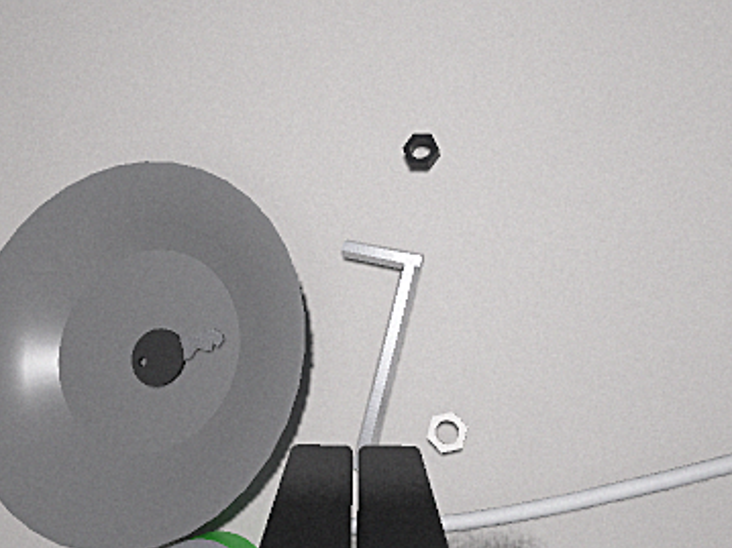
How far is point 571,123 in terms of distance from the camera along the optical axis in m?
0.222

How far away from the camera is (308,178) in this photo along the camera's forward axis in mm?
242

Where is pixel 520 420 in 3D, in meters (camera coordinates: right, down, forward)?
(0.056, 0.053, 0.200)

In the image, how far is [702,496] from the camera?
18.2cm

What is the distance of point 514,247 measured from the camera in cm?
21.5

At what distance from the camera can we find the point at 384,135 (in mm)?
239

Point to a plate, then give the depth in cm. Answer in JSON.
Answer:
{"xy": [80, 339], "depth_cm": 24.5}

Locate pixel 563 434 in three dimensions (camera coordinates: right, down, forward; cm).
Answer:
(7.0, 5.7, 19.6)

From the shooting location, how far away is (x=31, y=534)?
0.232 metres

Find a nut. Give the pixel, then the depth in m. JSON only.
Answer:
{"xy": [435, 436], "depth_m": 0.199}

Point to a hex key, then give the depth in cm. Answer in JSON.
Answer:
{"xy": [392, 331], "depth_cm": 21.1}

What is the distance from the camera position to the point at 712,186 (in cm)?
20.4

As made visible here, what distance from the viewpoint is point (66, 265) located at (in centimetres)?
24.8
